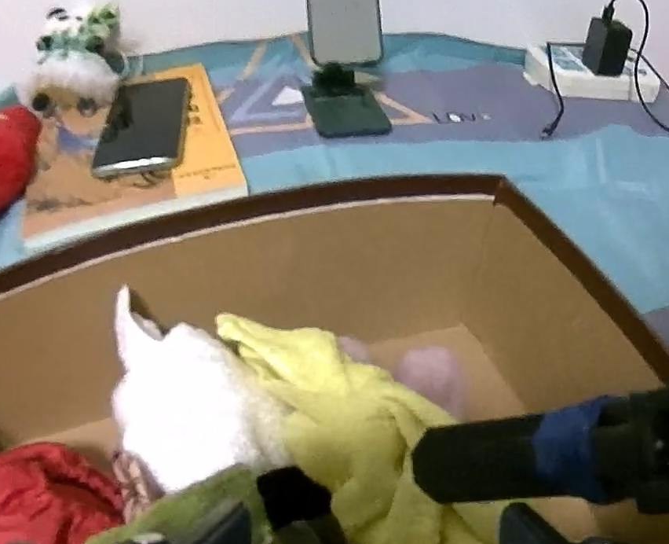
1. Which object lies further away from the lens, the panda plush at <79, 53> or the surface at <418, 186>?
[A] the surface at <418, 186>
[B] the panda plush at <79, 53>
B
2. What depth does the camera see the open cardboard box at <566, 273> at?
[A] 2534 millimetres
[B] 251 millimetres
[C] 542 millimetres
[D] 1172 millimetres
B
3. Is the yellow towel at <369, 439> or the charger strip at <592, 60> the nearer one?
[A] the charger strip
[B] the yellow towel
B
4. For this image, determine the depth of the red cloth at <31, 501>.
[A] 381 millimetres
[B] 98 millimetres
[C] 193 millimetres
[D] 50 millimetres
C
5. If I'm looking through this camera, how far away is the phone stand at <345, 60>?
[A] 509 millimetres
[B] 308 millimetres
[C] 844 millimetres
[D] 1397 millimetres
A
6. How far does the phone stand at <345, 60> sit from the white plush at <181, 398>?
[A] 3614 millimetres
[B] 385 millimetres
[C] 1714 millimetres
[D] 813 millimetres
B
7. Which of the white plush at <181, 398> and the surface at <45, 54> is at the greater distance from the camera?
[A] the surface at <45, 54>
[B] the white plush at <181, 398>
A
